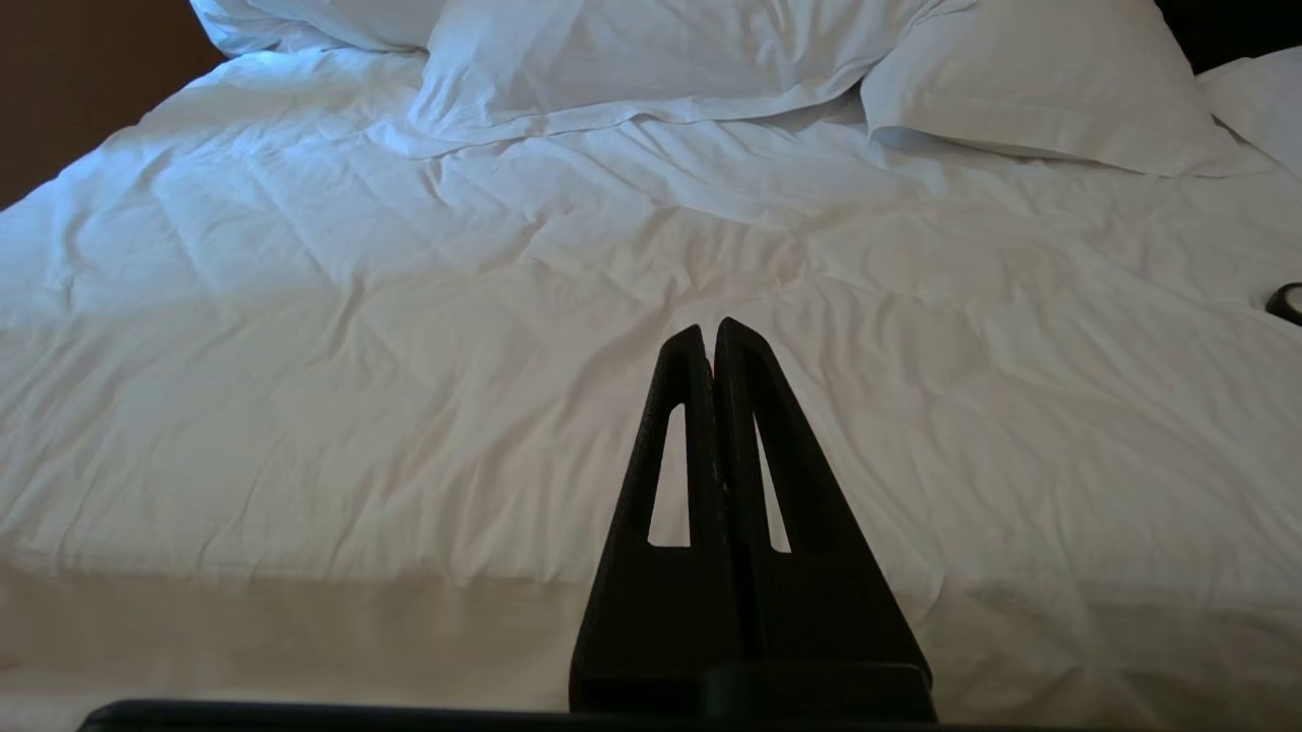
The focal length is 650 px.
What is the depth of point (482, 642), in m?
0.490
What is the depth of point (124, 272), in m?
0.670
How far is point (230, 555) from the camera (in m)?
0.468
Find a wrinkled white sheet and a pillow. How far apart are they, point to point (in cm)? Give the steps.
Wrinkled white sheet: pixel (332, 328), depth ≈ 60.3 cm
Pillow: pixel (1046, 77), depth ≈ 76.6 cm
Offset in the image plane ≈ 82.4 cm
Depth offset = 76.6 − 60.3 = 16.3 cm
Straight-line distance = √(offset in the image plane² + depth offset²) = √(82.4² + 16.3²) = 84.0 cm
